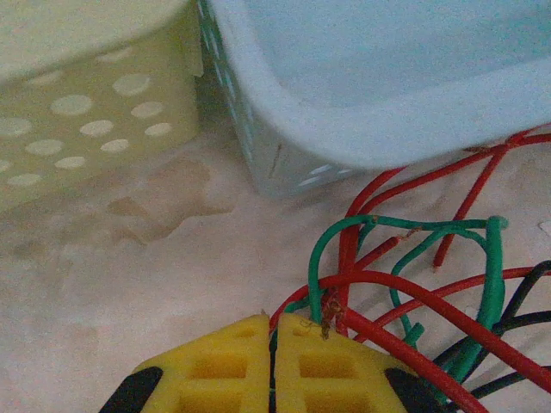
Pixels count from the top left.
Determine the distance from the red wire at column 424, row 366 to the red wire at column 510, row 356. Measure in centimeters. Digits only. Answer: 1.5
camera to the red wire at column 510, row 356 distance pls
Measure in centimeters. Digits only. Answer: 5.9
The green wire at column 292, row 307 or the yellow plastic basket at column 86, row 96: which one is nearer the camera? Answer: yellow plastic basket
